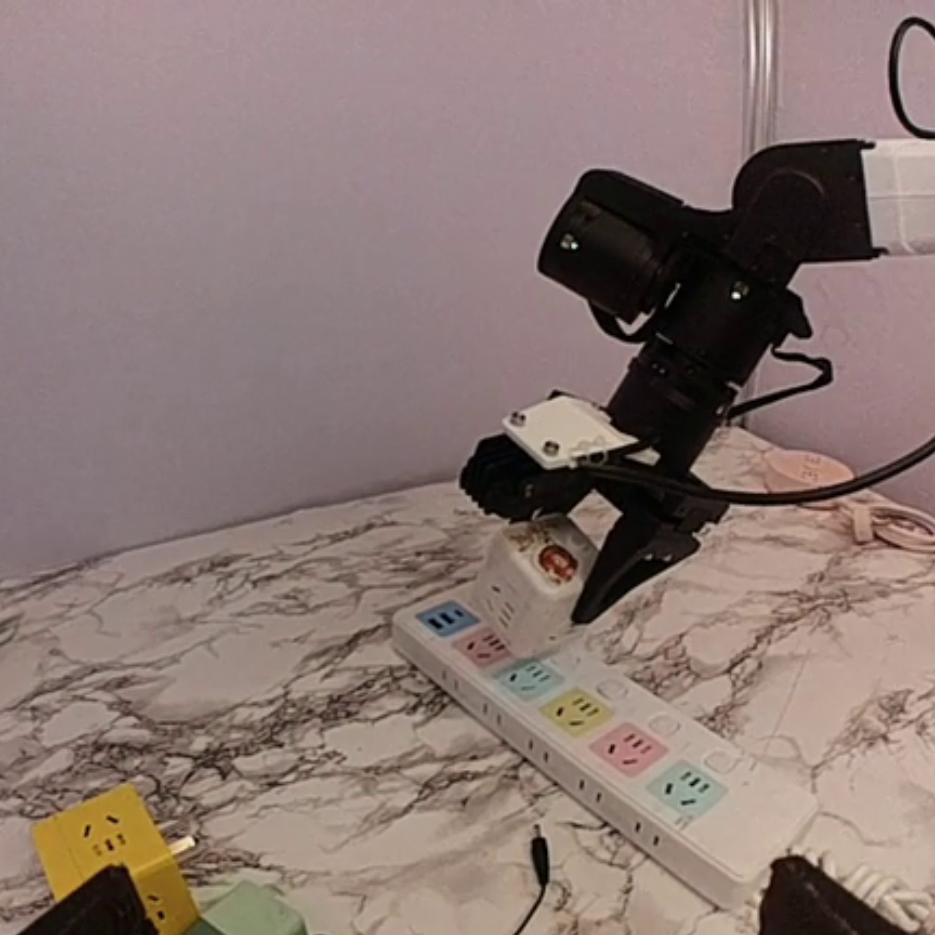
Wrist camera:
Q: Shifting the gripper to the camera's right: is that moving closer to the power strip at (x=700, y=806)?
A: yes
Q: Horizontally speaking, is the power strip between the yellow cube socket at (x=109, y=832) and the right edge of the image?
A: yes
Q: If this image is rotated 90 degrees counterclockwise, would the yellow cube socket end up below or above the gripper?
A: below
